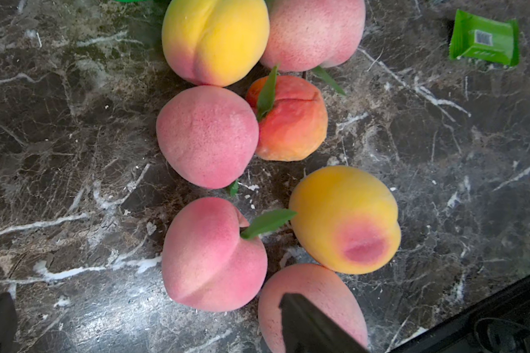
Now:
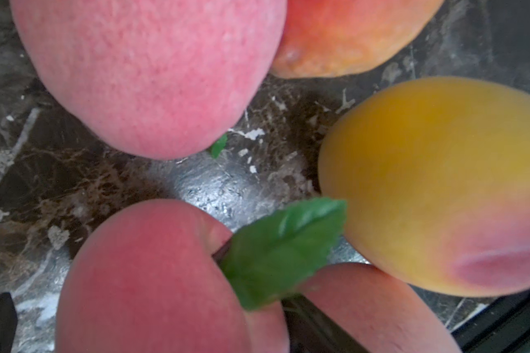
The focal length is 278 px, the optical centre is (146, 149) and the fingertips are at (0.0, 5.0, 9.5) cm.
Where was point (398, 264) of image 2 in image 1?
[322, 253]
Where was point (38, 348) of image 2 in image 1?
[134, 289]
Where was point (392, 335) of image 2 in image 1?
[317, 285]
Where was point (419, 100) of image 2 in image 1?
[326, 175]
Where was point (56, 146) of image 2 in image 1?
[155, 182]
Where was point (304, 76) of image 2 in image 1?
[272, 159]
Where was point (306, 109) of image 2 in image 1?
[282, 177]
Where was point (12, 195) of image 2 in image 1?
[133, 203]
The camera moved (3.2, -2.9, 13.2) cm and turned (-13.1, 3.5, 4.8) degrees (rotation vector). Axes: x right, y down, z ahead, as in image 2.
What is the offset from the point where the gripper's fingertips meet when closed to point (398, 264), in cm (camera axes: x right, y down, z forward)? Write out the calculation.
Match in image 1: (322, 253)
Lens distortion: small
Corrected for the turn = (322, 253) rotated by (13.1, -3.5, -4.8) degrees = (296, 170)
Shift in x = 296 - 398 = -102 px
Pixels from centre = 296 - 146 = 150 px
Depth = (focal length * move right - pixels from centre * move ahead) / shift = (278 * 3.2 - 150 * 13.2) / (-102) = (889.6 - 1980) / (-102) = -1090.4 / (-102) = 10.7 cm
Right of the camera: about 9.8 cm
Down from the camera: about 4.2 cm
From the fingertips = (right, down, depth) - fingertips = (9.8, 4.2, 10.7) - (0.0, 5.0, 9.5) = (9.8, -0.8, 1.2) cm
Is that point where the fingertips would close? no
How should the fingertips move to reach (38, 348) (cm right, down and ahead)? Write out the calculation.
Match in image 1: (134, 289)
Lens distortion: small
Corrected for the turn = (134, 289) rotated by (13.1, -3.5, -4.8) degrees = (127, 218)
Shift in y = 218 - 348 = -130 px
Pixels from centre = 218 - 149 = 69 px
Depth = (focal length * move down - pixels from centre * move ahead) / shift = (278 * (-2.9) - 69 * 13.2) / (-130) = (-806.2 - 910.8) / (-130) = -1717 / (-130) = 13.2 cm
Right of the camera: about -5.2 cm
Down from the camera: about 8.9 cm
From the fingertips = (right, down, depth) - fingertips = (-5.2, 8.9, 13.2) - (0.0, 5.0, 9.5) = (-5.2, 3.9, 3.7) cm
Is that point where the fingertips would close? no
